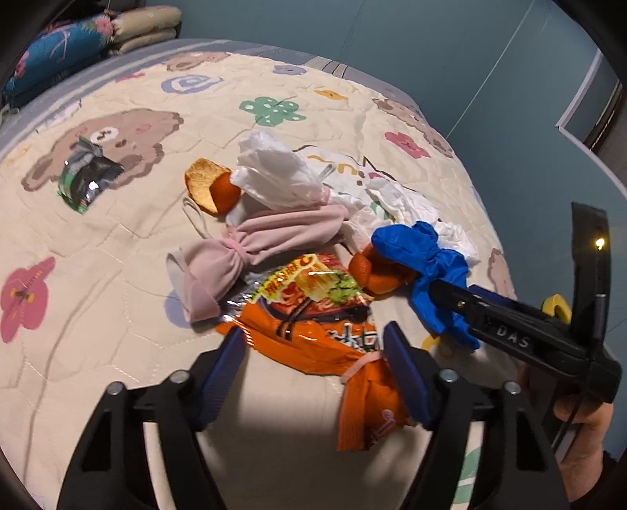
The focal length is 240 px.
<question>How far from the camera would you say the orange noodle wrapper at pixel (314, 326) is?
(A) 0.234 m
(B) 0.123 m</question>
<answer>(B) 0.123 m</answer>
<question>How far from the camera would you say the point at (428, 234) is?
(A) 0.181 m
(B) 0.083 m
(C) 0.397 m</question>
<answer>(A) 0.181 m</answer>
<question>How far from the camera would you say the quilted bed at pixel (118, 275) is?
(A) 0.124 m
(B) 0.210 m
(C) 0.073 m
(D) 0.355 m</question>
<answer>(A) 0.124 m</answer>
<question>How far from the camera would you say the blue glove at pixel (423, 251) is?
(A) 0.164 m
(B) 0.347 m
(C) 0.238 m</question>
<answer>(A) 0.164 m</answer>
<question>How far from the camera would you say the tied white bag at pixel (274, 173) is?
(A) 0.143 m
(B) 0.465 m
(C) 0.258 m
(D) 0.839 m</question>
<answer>(A) 0.143 m</answer>
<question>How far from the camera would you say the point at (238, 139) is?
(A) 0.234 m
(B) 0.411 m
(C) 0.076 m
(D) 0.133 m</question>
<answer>(A) 0.234 m</answer>
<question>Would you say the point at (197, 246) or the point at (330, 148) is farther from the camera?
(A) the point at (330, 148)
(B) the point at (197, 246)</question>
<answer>(A) the point at (330, 148)</answer>
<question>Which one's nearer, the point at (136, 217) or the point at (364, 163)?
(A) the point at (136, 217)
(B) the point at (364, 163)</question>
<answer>(A) the point at (136, 217)</answer>
